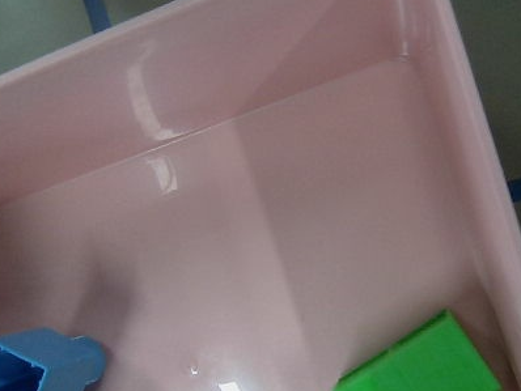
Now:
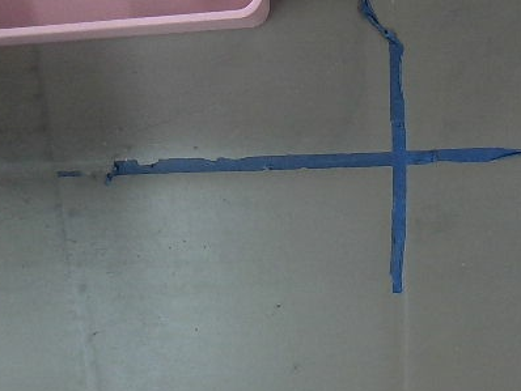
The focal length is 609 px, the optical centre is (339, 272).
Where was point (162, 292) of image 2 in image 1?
out of view
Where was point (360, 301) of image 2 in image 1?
out of view
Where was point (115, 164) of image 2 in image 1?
out of view
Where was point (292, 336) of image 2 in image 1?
out of view
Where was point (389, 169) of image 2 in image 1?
out of view
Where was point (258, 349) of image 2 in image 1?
out of view
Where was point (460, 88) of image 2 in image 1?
out of view
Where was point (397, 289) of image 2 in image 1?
out of view
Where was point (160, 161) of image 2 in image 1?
out of view
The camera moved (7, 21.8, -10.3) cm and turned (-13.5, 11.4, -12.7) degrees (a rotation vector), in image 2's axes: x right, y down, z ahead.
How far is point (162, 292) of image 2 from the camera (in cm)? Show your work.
Match in image 1: out of view, so can't triangulate
Estimated depth ≈ 47.1 cm
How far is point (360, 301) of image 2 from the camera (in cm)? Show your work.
Match in image 1: out of view, so can't triangulate
Estimated depth ≈ 47.0 cm
